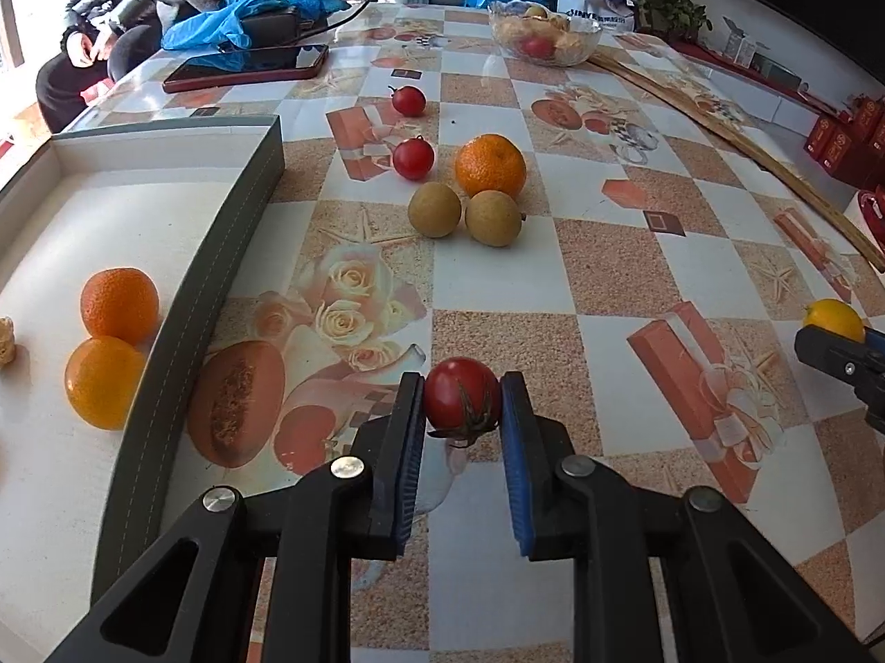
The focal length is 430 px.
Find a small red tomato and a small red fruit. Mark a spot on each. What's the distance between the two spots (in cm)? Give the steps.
Small red tomato: pixel (414, 155), depth: about 22.2 cm
Small red fruit: pixel (410, 102), depth: about 27.4 cm
Difference across the image: about 5.6 cm
Depth difference = 27.4 - 22.2 = 5.2 cm
Total distance = sqrt(difference across the image^2 + depth difference^2) = sqrt(5.6^2 + 5.2^2) = 7.6 cm
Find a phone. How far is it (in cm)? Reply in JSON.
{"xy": [264, 64], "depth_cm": 32.3}
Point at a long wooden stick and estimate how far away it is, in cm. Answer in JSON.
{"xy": [641, 79], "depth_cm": 39.2}
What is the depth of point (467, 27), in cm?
46.5
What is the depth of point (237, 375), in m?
0.143
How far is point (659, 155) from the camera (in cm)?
29.4
